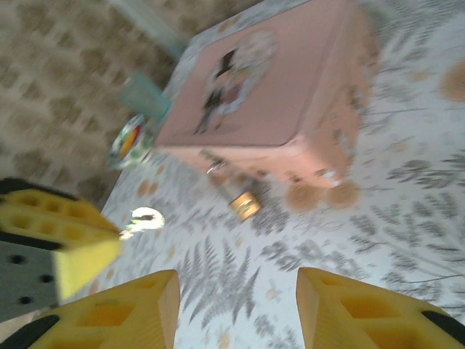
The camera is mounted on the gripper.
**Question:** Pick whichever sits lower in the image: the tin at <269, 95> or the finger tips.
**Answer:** the finger tips

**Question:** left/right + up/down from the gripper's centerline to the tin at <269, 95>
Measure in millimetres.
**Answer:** right 33; up 26

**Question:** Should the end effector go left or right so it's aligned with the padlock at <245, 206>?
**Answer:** right

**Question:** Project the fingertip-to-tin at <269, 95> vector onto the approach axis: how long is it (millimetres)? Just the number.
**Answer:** 203

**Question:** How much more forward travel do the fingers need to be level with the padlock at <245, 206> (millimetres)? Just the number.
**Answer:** 205

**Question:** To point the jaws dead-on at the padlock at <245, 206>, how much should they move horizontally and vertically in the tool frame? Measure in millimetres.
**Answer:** right 12; down 96

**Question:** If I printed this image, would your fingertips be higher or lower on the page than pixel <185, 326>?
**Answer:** higher

